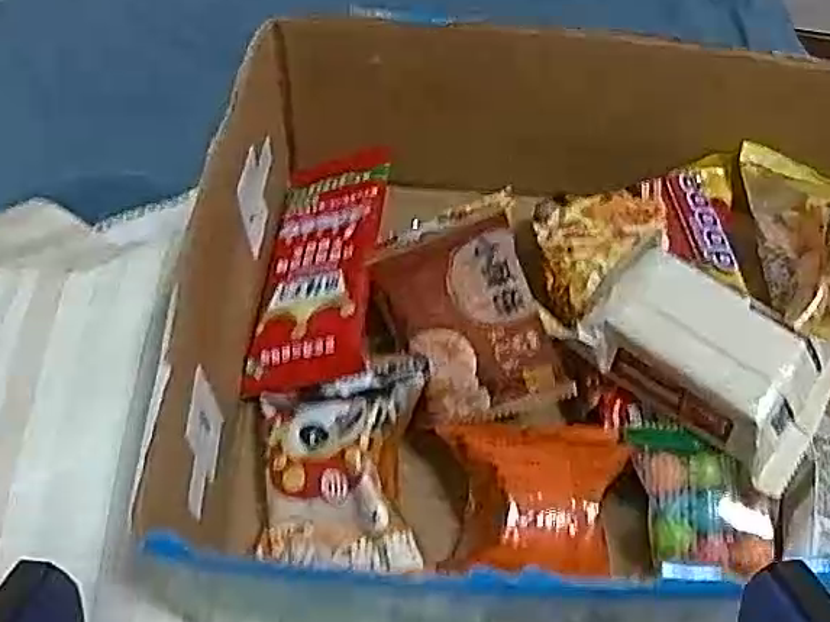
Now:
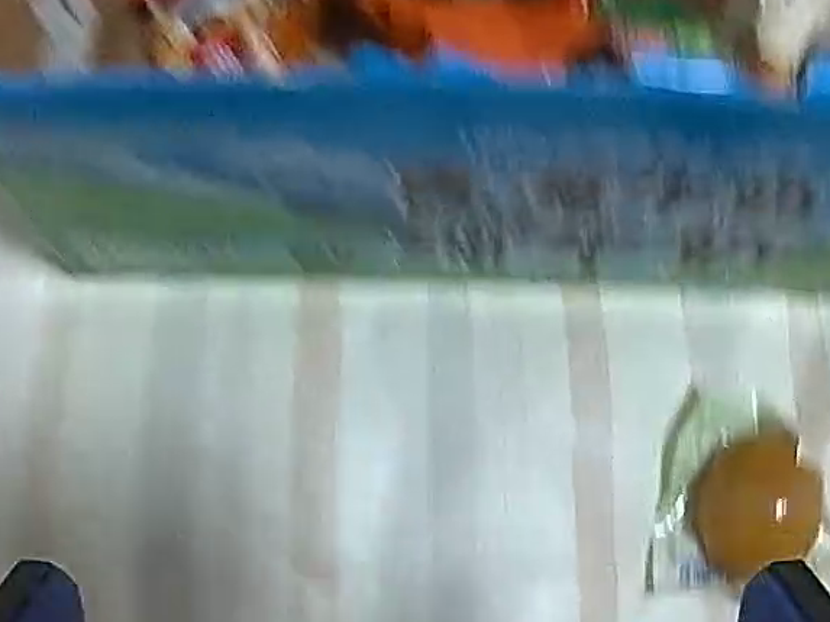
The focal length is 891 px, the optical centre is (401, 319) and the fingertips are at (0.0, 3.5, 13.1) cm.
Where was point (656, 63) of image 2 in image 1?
[673, 498]
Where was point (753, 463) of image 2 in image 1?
out of view
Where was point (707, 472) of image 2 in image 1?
out of view
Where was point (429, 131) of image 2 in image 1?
[508, 598]
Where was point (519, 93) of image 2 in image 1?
[578, 587]
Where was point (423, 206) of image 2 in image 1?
out of view
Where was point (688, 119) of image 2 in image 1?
[695, 594]
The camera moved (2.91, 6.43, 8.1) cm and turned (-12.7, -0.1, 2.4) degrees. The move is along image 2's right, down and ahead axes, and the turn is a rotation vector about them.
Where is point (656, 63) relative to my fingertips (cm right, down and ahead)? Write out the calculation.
Match in image 1: (673, 498)
Lens distortion: too large to triangulate
Estimated depth ≈ 25.0 cm
Right of the camera ≈ 7.6 cm
Down from the camera ≈ -7.6 cm
From the fingertips = (right, down, depth) - fingertips = (7.6, -7.6, 25.0) - (0.0, 3.5, 13.1) = (7.6, -11.1, 11.9) cm
Between the fingers? no
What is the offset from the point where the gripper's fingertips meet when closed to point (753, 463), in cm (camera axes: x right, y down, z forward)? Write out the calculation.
Match in image 1: out of view, so can't triangulate
Estimated depth ≈ 23.1 cm
Right of the camera ≈ 9.8 cm
Down from the camera ≈ 4.0 cm
From the fingertips = (right, down, depth) - fingertips = (9.8, 4.0, 23.1) - (0.0, 3.5, 13.1) = (9.8, 0.5, 10.0) cm
Between the fingers? no
